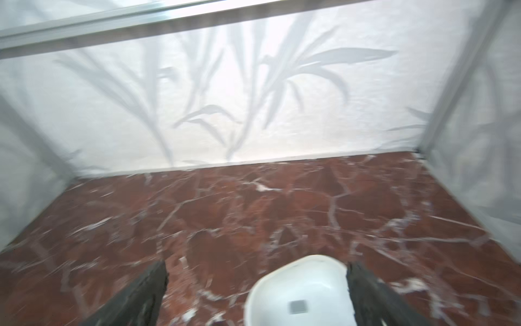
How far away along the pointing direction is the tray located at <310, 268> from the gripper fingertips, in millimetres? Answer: The tray located at <310, 268>: 131 millimetres.
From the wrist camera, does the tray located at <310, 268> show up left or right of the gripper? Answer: Easy: right.
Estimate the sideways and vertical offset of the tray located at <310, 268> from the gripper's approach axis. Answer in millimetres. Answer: Move 94 millimetres right and 186 millimetres down.
